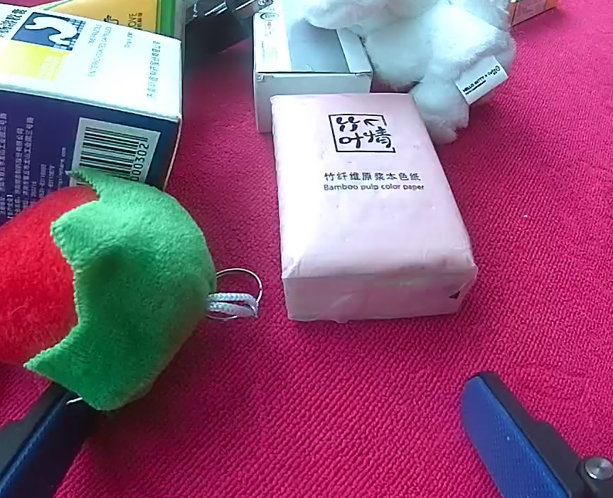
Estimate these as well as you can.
Question: Could you check if the spot at pixel (65,178) is closer to the camera than 2 inches? Answer yes or no.
Answer: no

Question: The spot at pixel (90,213) is less than 4.9 inches from camera, true? Answer yes or no.
Answer: yes

Question: For the spot at pixel (134,205) and the spot at pixel (542,200), whose distance to the camera is larger? Answer in a sentence.
Answer: The farther one is the spot at pixel (542,200).

Question: Give the depth of the spot at pixel (468,309) relative to the camera. Tell me briefly.
Answer: Roughly 5.3 inches from the viewpoint.

